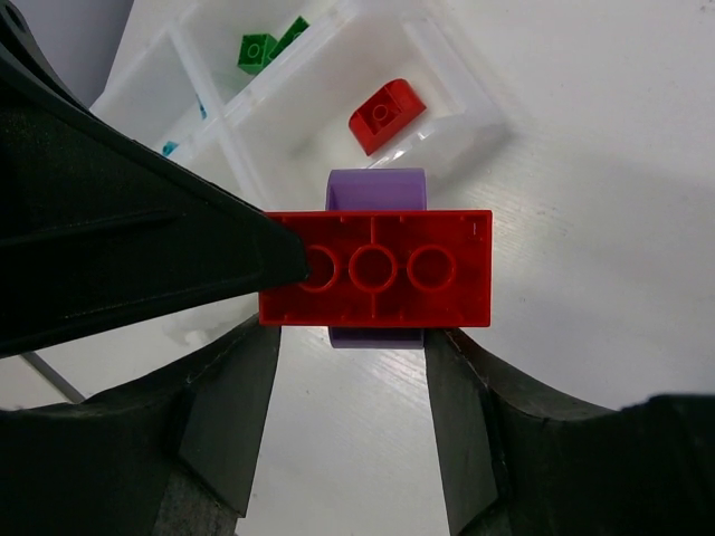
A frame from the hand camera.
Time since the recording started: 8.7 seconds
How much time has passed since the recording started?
8.7 seconds have passed since the recording started.
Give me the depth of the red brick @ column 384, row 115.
Around 35 cm.
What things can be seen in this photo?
There are black gripper fingers, red, purple and green toy bricks, some small blue pieces, and a whitish divided container.
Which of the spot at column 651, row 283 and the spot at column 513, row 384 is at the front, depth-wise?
The spot at column 513, row 384.
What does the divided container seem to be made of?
It seems to be made of translucent plastic.
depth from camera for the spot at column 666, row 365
Around 29 cm.
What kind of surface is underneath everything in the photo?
It is a plain, pale surface that looks like a white tabletop.
